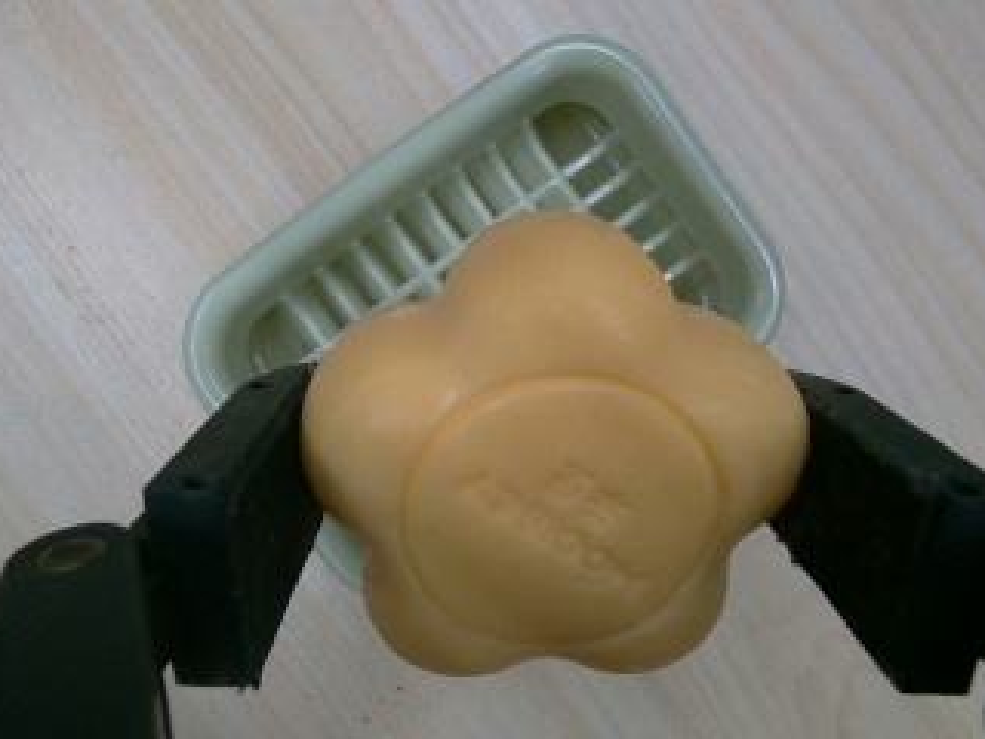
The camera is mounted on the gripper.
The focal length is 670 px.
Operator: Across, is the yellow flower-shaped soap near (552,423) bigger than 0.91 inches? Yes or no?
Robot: Yes
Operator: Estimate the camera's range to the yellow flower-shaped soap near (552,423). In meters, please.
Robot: 0.070 meters
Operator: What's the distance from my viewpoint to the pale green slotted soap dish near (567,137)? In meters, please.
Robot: 0.163 meters
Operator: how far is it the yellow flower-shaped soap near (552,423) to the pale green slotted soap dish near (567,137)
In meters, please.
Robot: 0.113 meters
